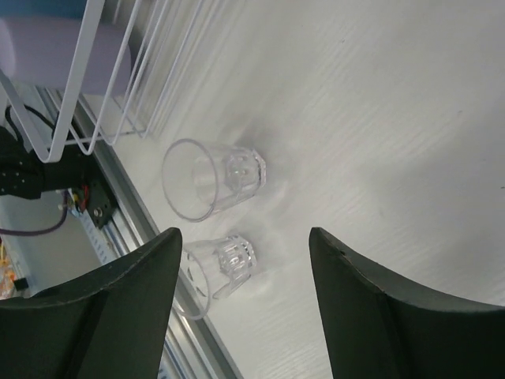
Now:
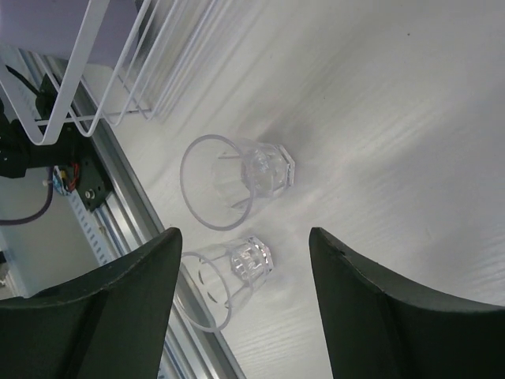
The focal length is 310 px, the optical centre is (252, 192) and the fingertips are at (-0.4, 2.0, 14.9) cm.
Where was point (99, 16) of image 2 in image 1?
[91, 36]
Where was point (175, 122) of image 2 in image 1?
[166, 138]
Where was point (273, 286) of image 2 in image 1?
[256, 279]
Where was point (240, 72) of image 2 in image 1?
[215, 89]
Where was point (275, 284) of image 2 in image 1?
[259, 278]
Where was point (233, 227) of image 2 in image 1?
[205, 217]
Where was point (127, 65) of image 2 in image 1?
[123, 91]
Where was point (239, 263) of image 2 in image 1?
[225, 259]
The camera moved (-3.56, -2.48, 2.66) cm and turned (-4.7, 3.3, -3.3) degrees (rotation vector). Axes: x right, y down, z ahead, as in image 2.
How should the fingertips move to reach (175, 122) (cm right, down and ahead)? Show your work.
Same point in image 1: (166, 138)
Lens distortion: small
With the camera's turn undone = (166, 138) rotated by (4.7, -3.3, 3.3) degrees = (149, 105)
Disparity in x = 149 - 175 = -26 px
Pixels from centre = 149 - 252 = -103 px
Depth = (focal length * move right - pixels from centre * move ahead) / disparity = (310 * (-3.56) - (-103) * 2.66) / (-26) = (-1103.6 - (-273.98)) / (-26) = -829.62 / (-26) = 31.9 cm
Right of the camera = (x - centre x) * depth / focal length = (175 - 252) * 31.9 / 310 = -7.9 cm
Down from the camera = (y - centre y) * depth / focal length = (122 - 192) * 31.9 / 310 = -7.2 cm
Offset = (right, down, depth) - fingertips = (-7.9, -7.2, 31.9) - (-0.4, 2.0, 14.9) = (-7.5, -9.2, 17.0) cm
Between the fingers? no
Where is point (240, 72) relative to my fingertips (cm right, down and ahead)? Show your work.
Same point in image 1: (215, 89)
Lens distortion: small
With the camera's turn undone = (215, 89) rotated by (4.7, -3.3, 3.3) degrees = (202, 56)
Disparity in x = 202 - 240 = -38 px
Pixels from centre = 202 - 252 = -50 px
Depth = (focal length * move right - pixels from centre * move ahead) / disparity = (310 * (-3.56) - (-50) * 2.66) / (-38) = (-1103.6 - (-133)) / (-38) = -970.6 / (-38) = 25.5 cm
Right of the camera = (x - centre x) * depth / focal length = (240 - 252) * 25.5 / 310 = -1.0 cm
Down from the camera = (y - centre y) * depth / focal length = (72 - 192) * 25.5 / 310 = -9.9 cm
Offset = (right, down, depth) - fingertips = (-1.0, -9.9, 25.5) - (-0.4, 2.0, 14.9) = (-0.6, -11.9, 10.6) cm
Between the fingers? no
